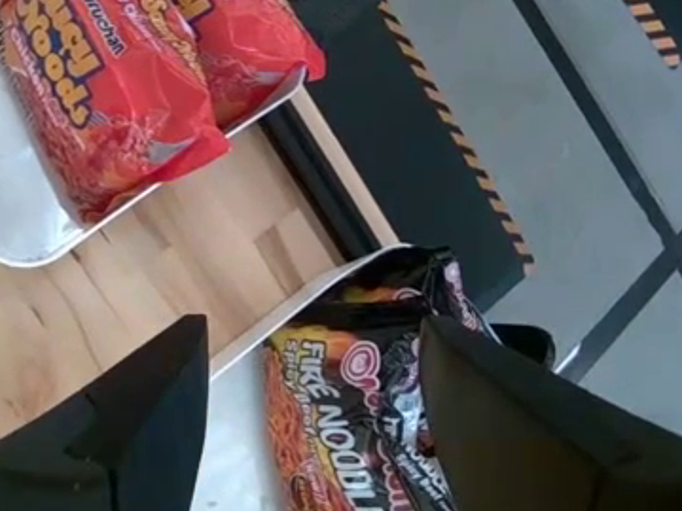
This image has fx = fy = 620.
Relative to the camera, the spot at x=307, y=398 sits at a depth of 34 centimetres.
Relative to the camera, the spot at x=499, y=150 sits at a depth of 168 centimetres.
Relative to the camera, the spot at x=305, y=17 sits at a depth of 76 centimetres.
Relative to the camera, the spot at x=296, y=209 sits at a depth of 41 centimetres.
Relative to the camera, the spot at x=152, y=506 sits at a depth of 7 centimetres.
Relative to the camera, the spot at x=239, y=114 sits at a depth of 32 centimetres.
